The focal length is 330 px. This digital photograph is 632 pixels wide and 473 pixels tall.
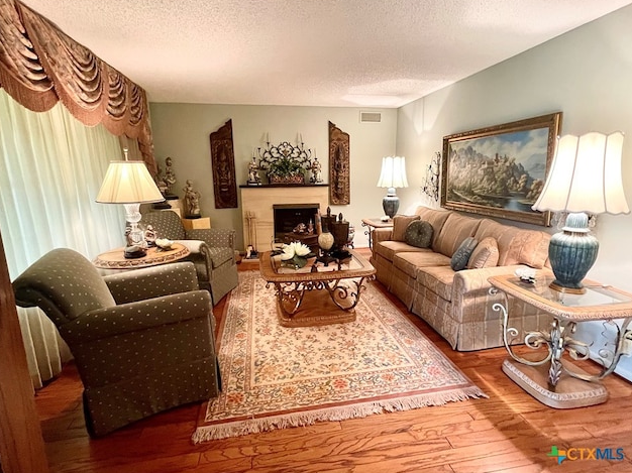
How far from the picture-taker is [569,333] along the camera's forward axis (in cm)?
237

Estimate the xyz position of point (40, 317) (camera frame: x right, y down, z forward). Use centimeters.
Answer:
(-183, 54, 219)

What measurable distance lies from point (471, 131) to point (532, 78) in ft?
2.59

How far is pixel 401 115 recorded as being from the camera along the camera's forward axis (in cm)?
534

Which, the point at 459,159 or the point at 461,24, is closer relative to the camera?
the point at 461,24

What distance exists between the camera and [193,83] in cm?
371

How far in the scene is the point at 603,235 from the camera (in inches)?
90.5

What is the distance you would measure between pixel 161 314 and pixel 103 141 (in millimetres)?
2399

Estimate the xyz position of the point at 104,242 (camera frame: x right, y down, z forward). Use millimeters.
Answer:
(-2019, 58, 3131)

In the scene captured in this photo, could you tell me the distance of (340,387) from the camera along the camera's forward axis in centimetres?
210

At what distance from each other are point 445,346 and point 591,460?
1.07 m

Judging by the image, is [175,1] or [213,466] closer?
[213,466]

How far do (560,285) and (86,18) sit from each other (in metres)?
3.42

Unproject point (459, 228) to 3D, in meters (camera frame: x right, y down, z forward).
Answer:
(1.50, -0.08, 3.42)

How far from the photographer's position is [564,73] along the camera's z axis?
2504mm

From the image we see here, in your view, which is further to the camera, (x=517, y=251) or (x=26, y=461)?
(x=517, y=251)

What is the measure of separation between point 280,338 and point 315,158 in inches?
133

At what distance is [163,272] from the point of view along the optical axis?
7.53 feet

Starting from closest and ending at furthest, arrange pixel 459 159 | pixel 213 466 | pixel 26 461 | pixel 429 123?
pixel 26 461, pixel 213 466, pixel 459 159, pixel 429 123

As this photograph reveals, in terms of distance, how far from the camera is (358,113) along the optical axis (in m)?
5.33

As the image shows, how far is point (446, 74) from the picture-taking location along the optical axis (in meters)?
3.49

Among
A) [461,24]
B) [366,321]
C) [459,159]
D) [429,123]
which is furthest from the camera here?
[429,123]

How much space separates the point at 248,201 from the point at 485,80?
136 inches
